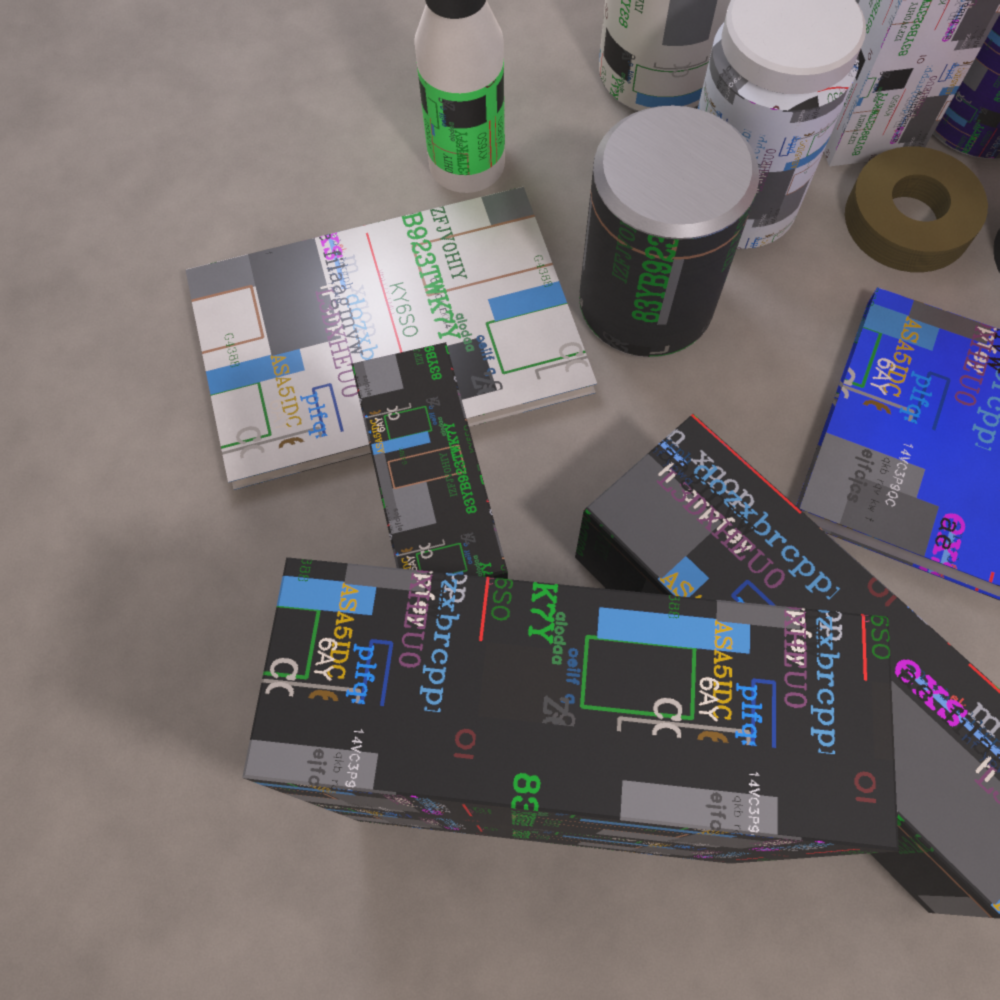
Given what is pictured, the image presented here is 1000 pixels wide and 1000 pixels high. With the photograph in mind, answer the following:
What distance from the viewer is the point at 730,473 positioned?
41.5cm

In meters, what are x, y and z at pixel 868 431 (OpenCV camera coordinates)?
(0.185, -0.034, 0.478)

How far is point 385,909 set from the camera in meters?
0.414

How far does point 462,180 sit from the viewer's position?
54.6cm

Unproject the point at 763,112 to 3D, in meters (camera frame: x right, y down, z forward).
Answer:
(0.122, -0.179, 0.440)

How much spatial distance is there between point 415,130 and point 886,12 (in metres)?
0.263

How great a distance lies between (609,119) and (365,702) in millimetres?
442

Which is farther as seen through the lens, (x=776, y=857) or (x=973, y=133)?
(x=973, y=133)

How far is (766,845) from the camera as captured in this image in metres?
0.270

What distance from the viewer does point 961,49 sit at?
0.487 m

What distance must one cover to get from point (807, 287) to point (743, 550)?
0.655ft

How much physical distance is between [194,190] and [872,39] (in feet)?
1.246

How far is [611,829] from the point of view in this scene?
10.95 inches

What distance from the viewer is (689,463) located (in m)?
0.417

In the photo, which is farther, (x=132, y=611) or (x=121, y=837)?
(x=132, y=611)

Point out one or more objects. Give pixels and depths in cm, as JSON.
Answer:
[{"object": "box", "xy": [578, 715], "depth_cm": 24.7}]

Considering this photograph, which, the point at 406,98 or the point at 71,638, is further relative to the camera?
the point at 406,98

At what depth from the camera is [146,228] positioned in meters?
0.549
